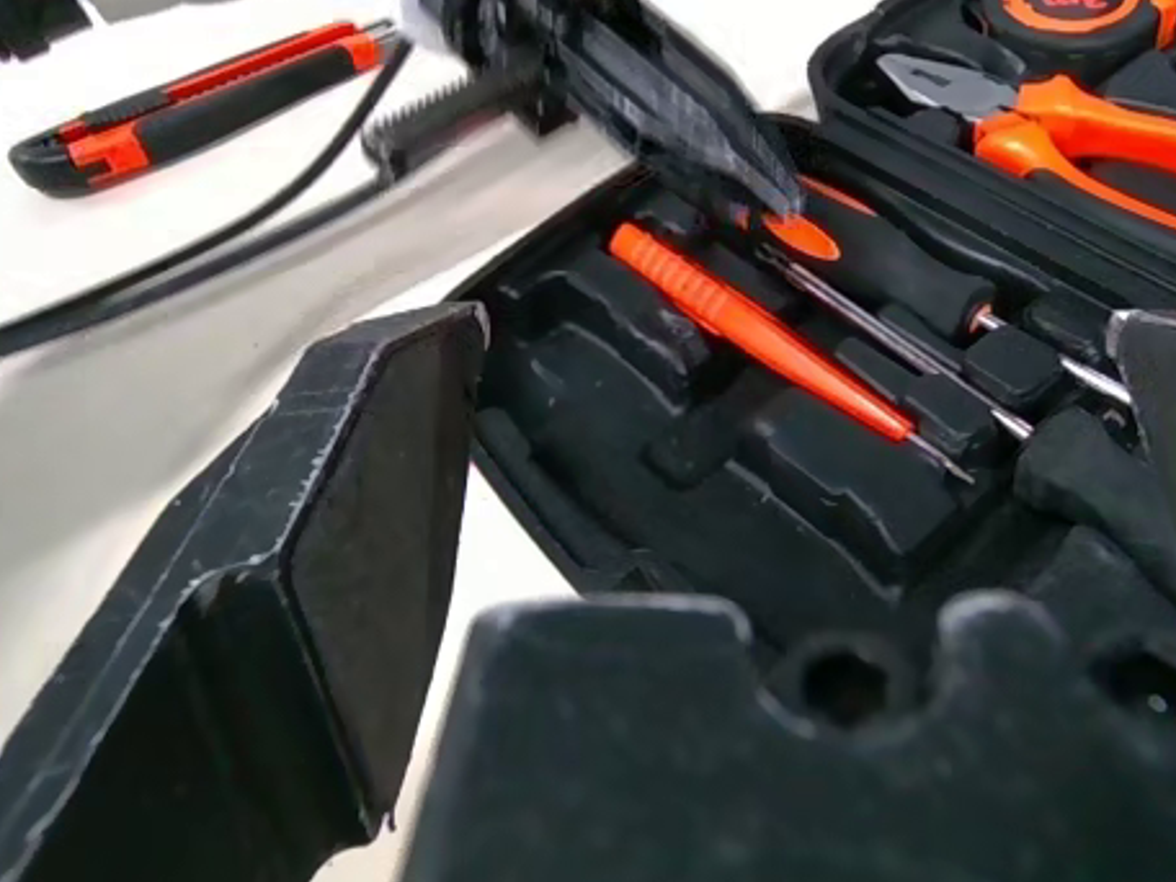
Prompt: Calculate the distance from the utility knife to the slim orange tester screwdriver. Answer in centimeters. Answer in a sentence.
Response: The distance is about 25.0 cm.

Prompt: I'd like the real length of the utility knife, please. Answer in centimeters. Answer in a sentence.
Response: It comes to about 13.6 cm.

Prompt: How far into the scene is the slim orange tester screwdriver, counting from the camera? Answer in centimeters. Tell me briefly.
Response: 25.2 cm or so.

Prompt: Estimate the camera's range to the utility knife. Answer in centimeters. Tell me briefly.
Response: Close to 37.4 cm.

